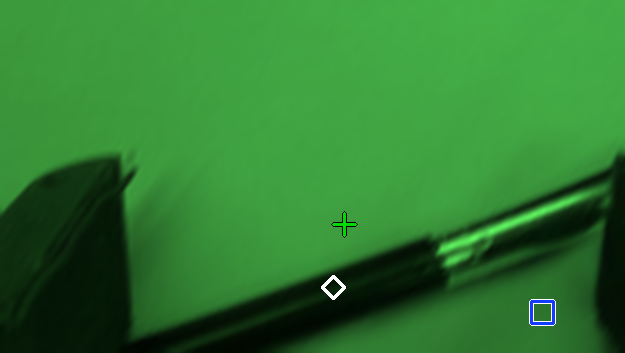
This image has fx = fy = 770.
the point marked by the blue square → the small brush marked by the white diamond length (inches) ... 1.1
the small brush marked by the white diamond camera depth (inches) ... 4.1
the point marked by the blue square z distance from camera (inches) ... 4.1
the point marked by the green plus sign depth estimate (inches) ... 4.3
